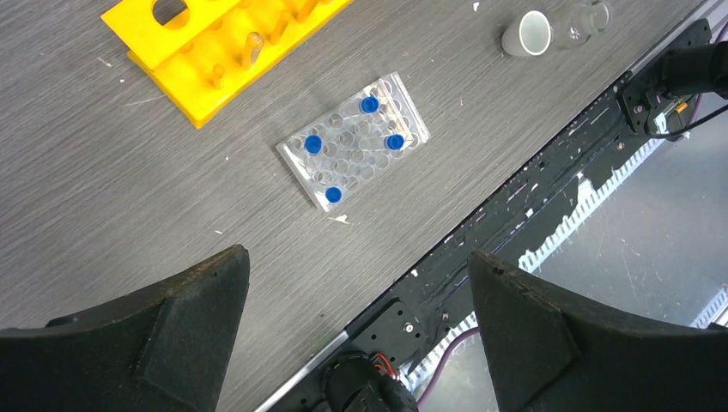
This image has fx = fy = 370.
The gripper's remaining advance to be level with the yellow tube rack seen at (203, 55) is 214 millimeters.
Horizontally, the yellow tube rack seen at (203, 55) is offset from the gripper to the left.
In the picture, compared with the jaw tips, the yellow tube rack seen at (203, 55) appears higher.
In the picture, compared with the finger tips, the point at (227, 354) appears lower.
